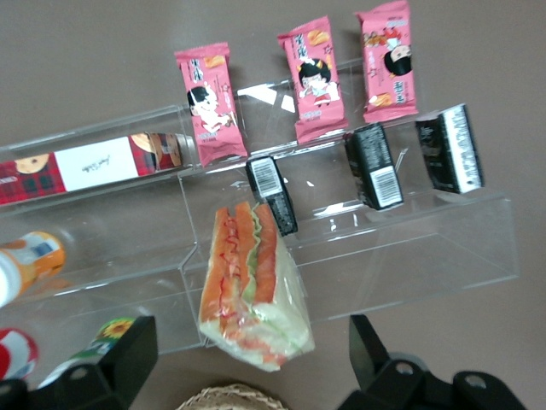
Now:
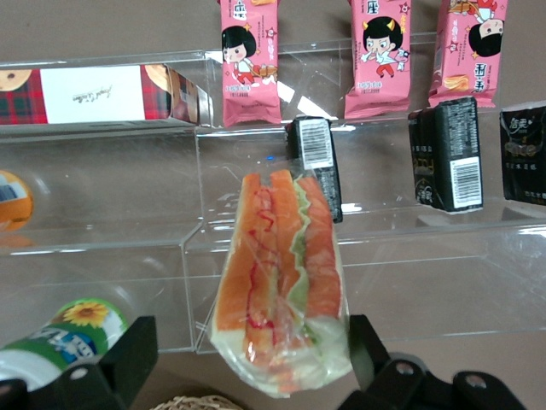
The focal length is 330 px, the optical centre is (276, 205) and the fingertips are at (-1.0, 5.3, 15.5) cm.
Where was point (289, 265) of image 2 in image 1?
[244, 274]
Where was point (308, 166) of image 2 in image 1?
[264, 195]
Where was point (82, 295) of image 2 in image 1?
[114, 317]
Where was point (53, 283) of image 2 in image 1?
[90, 311]
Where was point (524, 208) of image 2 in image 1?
[444, 195]
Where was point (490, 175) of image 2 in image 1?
[421, 170]
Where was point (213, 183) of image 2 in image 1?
[201, 211]
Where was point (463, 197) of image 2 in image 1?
[386, 198]
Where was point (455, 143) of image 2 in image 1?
[372, 158]
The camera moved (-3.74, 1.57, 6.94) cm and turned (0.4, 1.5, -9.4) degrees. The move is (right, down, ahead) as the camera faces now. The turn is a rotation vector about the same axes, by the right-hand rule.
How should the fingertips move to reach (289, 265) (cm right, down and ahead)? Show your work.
Match in image 1: (244, 274)
Lens distortion: small
Corrected for the turn = (244, 274) rotated by (-0.4, -1.5, 9.4) degrees = (224, 270)
Shift in x = 224 - 289 = -65 px
Pixels from centre = 224 - 276 = -52 px
Depth = (focal length × move right - pixels from centre × move ahead) / shift = (330 × (-3.74) - (-52) × 6.94) / (-65) = (-1234.2 - (-360.88)) / (-65) = -873.32 / (-65) = 13.4 cm
Right of the camera = (x - centre x) × depth / focal length = (289 - 276) × 13.4 / 330 = 0.5 cm
Down from the camera = (y - centre y) × depth / focal length = (265 - 205) × 13.4 / 330 = 2.4 cm
From the fingertips = (right, down, depth) - fingertips = (0.5, 2.4, 13.4) - (-1.0, 5.3, 15.5) = (1.5, -2.9, -2.1) cm
Between the fingers? no
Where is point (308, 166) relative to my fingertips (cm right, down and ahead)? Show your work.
Match in image 1: (264, 195)
Lens distortion: small
Corrected for the turn = (264, 195) rotated by (-0.4, -1.5, 9.4) degrees = (257, 195)
Shift in x = 257 - 308 = -51 px
Pixels from centre = 257 - 276 = -19 px
Depth = (focal length × move right - pixels from centre × move ahead) / shift = (330 × (-3.74) - (-19) × 6.94) / (-51) = (-1234.2 - (-131.86)) / (-51) = -1102.34 / (-51) = 21.6 cm
Right of the camera = (x - centre x) × depth / focal length = (308 - 276) × 21.6 / 330 = 2.1 cm
Down from the camera = (y - centre y) × depth / focal length = (166 - 205) × 21.6 / 330 = -2.6 cm
From the fingertips = (right, down, depth) - fingertips = (2.1, -2.6, 21.6) - (-1.0, 5.3, 15.5) = (3.1, -7.9, 6.1) cm
Between the fingers? no
